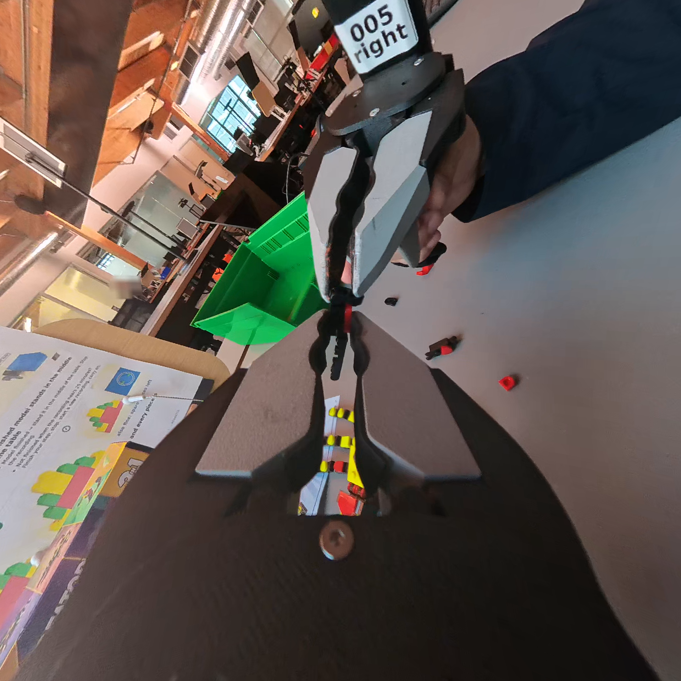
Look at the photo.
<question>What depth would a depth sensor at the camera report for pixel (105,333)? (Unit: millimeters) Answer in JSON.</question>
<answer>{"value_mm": 362}</answer>
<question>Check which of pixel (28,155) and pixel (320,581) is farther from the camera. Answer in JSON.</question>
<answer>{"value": "pixel (28,155)"}</answer>
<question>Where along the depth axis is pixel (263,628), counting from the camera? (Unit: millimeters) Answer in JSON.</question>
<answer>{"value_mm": 41}</answer>
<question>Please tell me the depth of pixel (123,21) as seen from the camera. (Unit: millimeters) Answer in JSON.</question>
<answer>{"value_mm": 3070}</answer>
